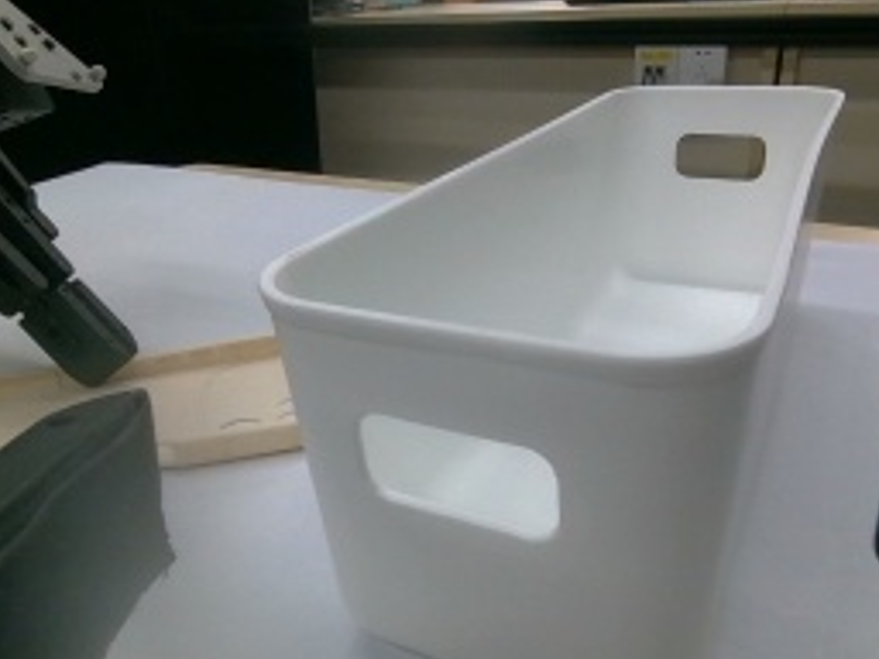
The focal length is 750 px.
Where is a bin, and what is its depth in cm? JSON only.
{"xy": [581, 382], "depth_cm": 11.5}
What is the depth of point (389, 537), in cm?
16.0
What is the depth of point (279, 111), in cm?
151.0
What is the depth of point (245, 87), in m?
1.529
